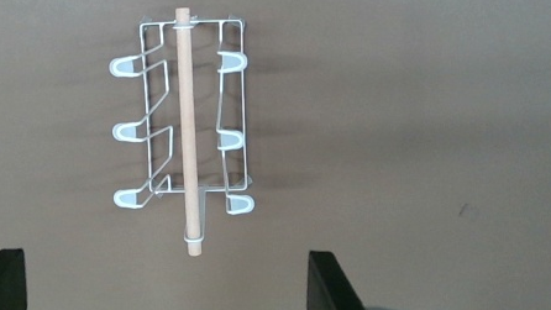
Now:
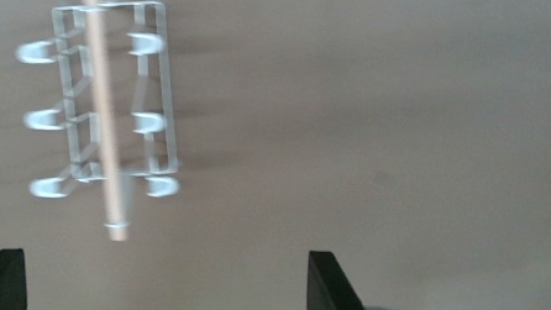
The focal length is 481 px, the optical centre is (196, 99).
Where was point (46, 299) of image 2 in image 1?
[115, 308]
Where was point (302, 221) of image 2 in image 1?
[378, 251]
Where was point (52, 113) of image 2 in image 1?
[133, 125]
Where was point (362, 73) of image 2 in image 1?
[450, 99]
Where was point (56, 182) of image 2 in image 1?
[132, 193]
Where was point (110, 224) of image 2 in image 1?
[187, 238]
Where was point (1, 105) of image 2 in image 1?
[84, 115]
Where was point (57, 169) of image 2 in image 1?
[133, 180]
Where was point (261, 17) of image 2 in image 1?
[344, 38]
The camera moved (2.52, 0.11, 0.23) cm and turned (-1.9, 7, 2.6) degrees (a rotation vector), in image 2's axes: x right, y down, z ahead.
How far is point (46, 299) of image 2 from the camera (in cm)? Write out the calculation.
Same point in image 1: (115, 308)
Lens distortion: small
Corrected for the turn = (115, 308) rotated by (1.9, -7, -2.6) degrees = (64, 299)
Parallax in x = 64 − 46 = 18 px
Pixels from centre = 64 − 196 = -132 px
Depth = (focal length × move right − pixels from centre × move ahead) ÷ parallax = (481 × 2.52 − (-132) × 0.23) ÷ 18 = (1212.12 − (-30.36)) ÷ 18 = 1242.48 ÷ 18 = 69.0 cm
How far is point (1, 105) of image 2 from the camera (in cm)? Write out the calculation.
Same point in image 1: (84, 115)
Lens distortion: small
Corrected for the turn = (84, 115) rotated by (1.9, -7, -2.6) degrees = (21, 106)
Parallax in x = 21 − 1 = 20 px
Pixels from centre = 21 − 196 = -175 px
Depth = (focal length × move right − pixels from centre × move ahead) ÷ parallax = (481 × 2.52 − (-175) × 0.23) ÷ 20 = (1212.12 − (-40.25)) ÷ 20 = 1252.37 ÷ 20 = 62.6 cm
